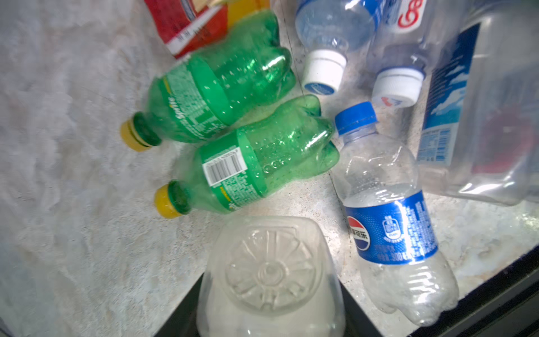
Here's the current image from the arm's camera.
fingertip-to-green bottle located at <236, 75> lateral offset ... 0.7 in to the left
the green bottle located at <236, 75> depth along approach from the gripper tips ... 3.6 in
